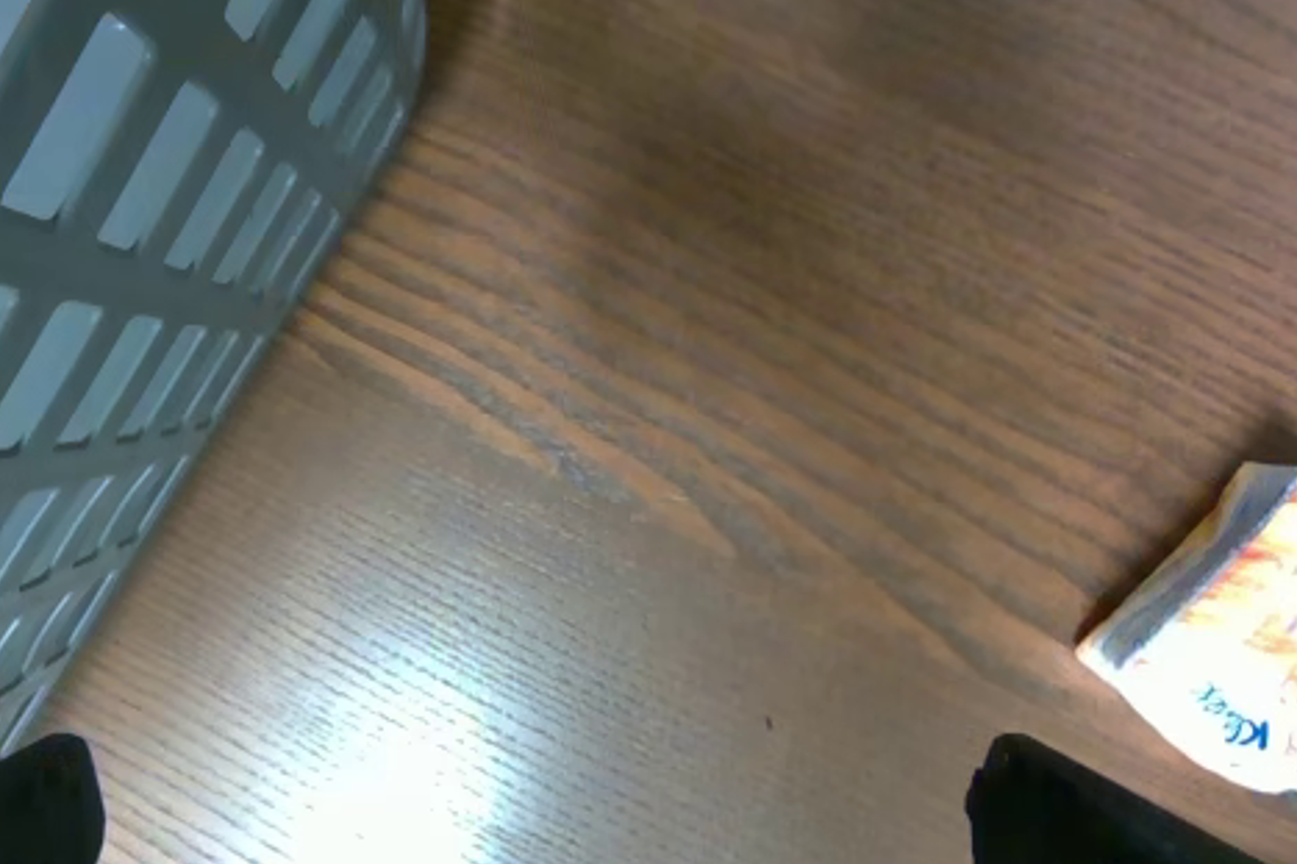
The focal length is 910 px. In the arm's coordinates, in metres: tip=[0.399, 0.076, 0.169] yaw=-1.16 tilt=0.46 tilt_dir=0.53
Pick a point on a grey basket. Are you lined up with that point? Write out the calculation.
Grey basket: pixel (4, 176)
Going straight down, the gripper lands at: (556, 582)
Offset right in the picture ~ -0.060 m
Offset up in the picture ~ 0.068 m
Picture right, in the arm's axes = (cos(yaw), sin(yaw)) = (cos(-1.16), sin(-1.16)) = (0.399, -0.917)
Picture up, in the arm's axes = (-sin(yaw), cos(yaw)) = (0.917, 0.399)
Move = offset right * picture right + offset up * picture up = -0.060 * (0.399, -0.917) + 0.068 * (0.917, 0.399) = (0.038, 0.082) m
New position = tip + move = (0.399, 0.076) + (0.038, 0.082) = (0.437, 0.158) m
Distance to move = sqrt(0.038**2 + 0.082**2) = 0.090 m
Lined up (within 0.02 m)? 0.090 >= 0.02, so no
